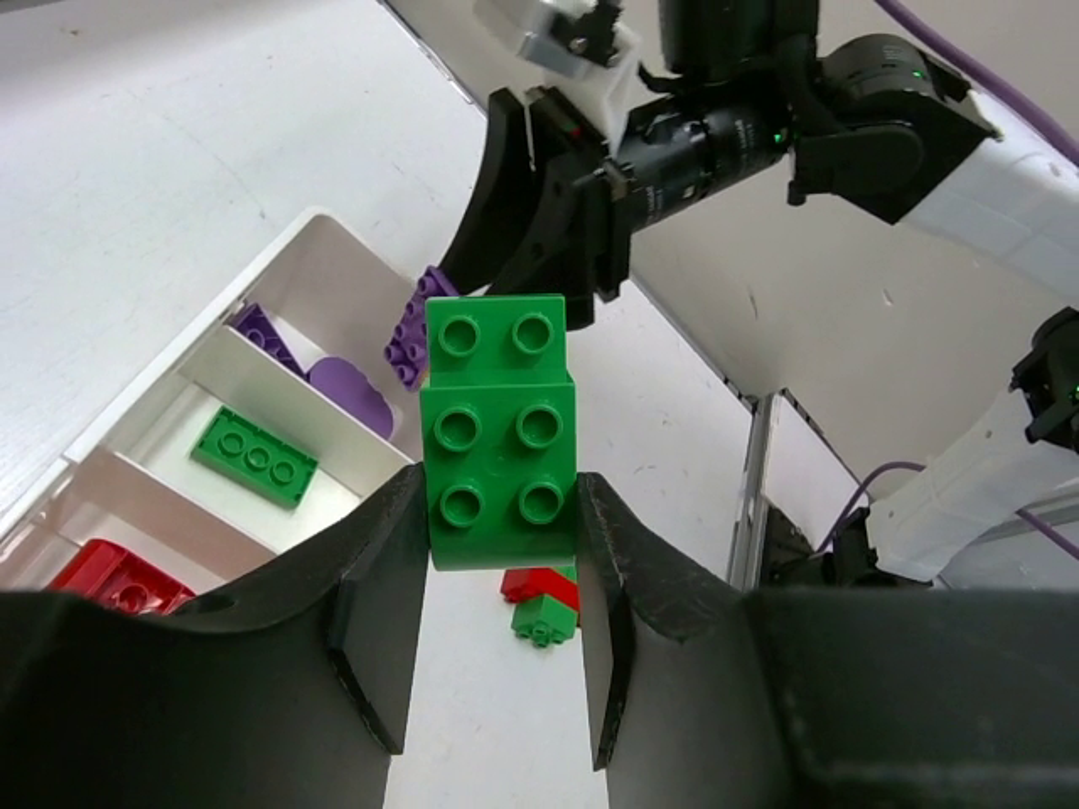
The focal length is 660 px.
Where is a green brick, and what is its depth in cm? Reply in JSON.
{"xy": [545, 619], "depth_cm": 44.6}
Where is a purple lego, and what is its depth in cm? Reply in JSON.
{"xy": [407, 353], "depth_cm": 36.4}
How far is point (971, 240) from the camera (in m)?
0.34
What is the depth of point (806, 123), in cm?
30.9
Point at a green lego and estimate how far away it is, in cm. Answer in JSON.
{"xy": [245, 454], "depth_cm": 37.2}
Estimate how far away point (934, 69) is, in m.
0.32
